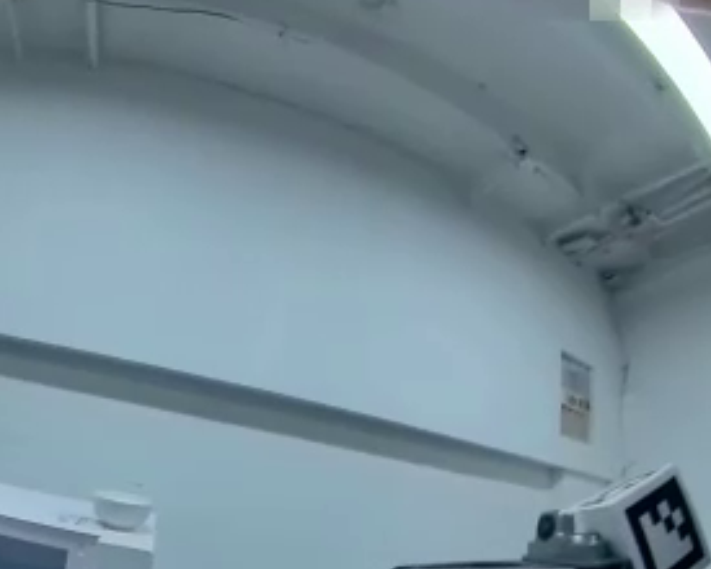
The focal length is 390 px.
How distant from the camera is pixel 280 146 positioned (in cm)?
216.3

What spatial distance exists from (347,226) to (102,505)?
187.2cm

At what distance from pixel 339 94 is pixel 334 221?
76.3 cm

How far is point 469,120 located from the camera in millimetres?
2361

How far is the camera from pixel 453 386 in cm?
214.2

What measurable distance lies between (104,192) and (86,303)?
21.82 inches

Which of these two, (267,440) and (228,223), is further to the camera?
(228,223)

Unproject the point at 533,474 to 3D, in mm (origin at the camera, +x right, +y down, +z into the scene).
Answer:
(1237, 1122, 2452)

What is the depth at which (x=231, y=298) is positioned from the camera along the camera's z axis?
5.491 feet

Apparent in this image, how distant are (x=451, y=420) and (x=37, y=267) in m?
2.114

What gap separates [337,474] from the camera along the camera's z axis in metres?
1.746

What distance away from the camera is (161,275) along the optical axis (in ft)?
5.101

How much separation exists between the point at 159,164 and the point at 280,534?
1843mm

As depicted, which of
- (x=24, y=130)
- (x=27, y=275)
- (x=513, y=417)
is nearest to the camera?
(x=27, y=275)

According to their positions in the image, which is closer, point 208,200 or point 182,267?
point 182,267

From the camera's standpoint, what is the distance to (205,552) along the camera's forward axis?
129.7cm

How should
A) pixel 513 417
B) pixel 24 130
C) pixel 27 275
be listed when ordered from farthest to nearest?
pixel 513 417 → pixel 24 130 → pixel 27 275

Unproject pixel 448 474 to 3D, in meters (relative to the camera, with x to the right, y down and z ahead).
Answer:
(0.568, 0.992, 2.085)

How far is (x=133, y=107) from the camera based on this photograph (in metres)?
1.840

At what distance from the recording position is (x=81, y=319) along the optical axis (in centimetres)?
131.2

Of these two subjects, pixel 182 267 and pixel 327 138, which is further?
pixel 327 138

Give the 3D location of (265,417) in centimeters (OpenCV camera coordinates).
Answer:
(-38.3, 58.7, 166.7)

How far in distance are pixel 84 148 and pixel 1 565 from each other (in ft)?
5.988
